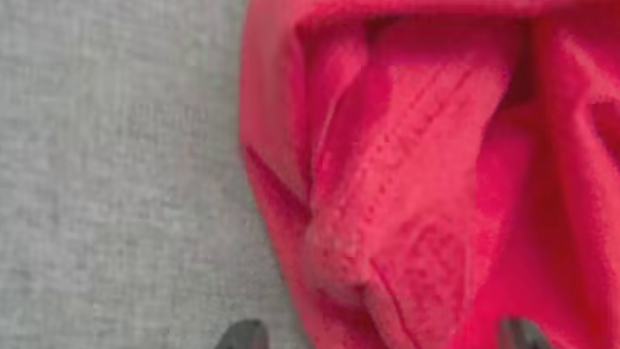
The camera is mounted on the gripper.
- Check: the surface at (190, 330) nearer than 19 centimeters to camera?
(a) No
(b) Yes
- b
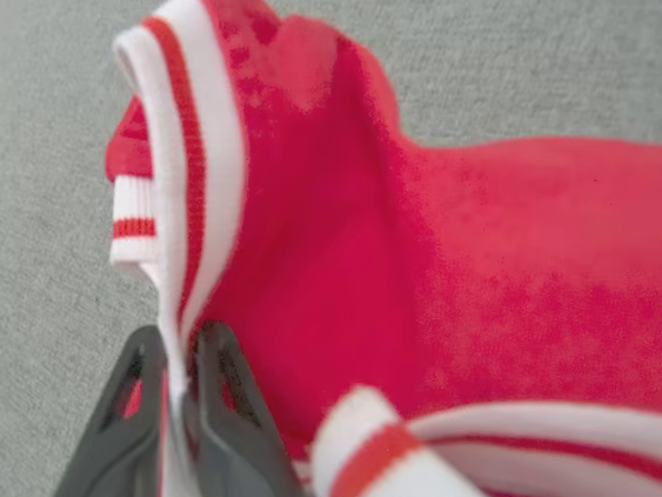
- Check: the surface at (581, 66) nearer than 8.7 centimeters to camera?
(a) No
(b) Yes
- a
